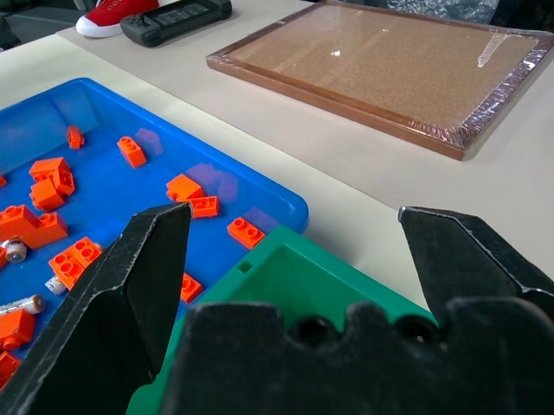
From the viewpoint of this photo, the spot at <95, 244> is 26.1 centimetres away.
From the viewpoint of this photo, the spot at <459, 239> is 7.2 centimetres away.
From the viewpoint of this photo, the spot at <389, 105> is 35.5 centimetres away.
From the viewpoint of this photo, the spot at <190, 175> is 30.3 centimetres away.
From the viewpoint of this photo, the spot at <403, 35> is 47.6 centimetres away.
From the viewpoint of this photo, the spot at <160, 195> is 31.3 centimetres away.
